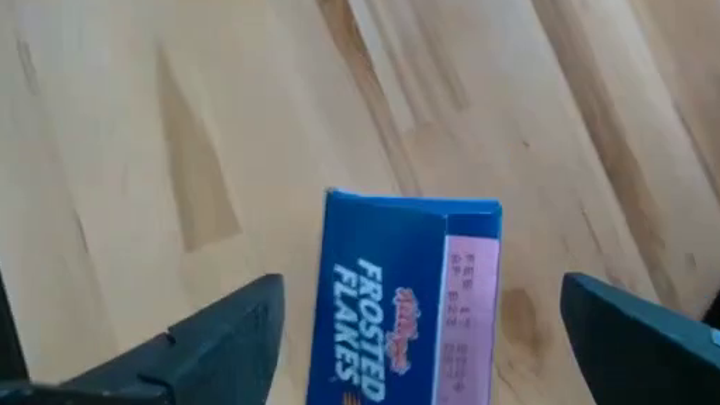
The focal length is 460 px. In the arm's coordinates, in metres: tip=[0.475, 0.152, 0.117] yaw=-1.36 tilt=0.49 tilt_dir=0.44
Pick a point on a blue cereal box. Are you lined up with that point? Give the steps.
Blue cereal box: at (398, 394)
Going straight down, the gripper lands at: (431, 293)
Error right in the image ≈ -0.008 m
Error up in the image ≈ -0.023 m
Image right, in the arm's axes = (cos(yaw), sin(yaw)) = (cos(-1.36), sin(-1.36)) = (0.209, -0.978)
Image up, in the arm's axes = (-sin(yaw), cos(yaw)) = (0.978, 0.209)
Move = error right * image right + error up * image up = -0.008 * (0.209, -0.978) + (-0.023) * (0.978, 0.209) = (-0.024, 0.003) m
Goal = tip + move = (0.475, 0.152) + (-0.024, 0.003) = (0.451, 0.155) m
Length of the move = sqrt((-0.024)^2 + 0.003^2) = 0.024 m
Lined up (within 0.02 m)? 0.024 >= 0.02, so no
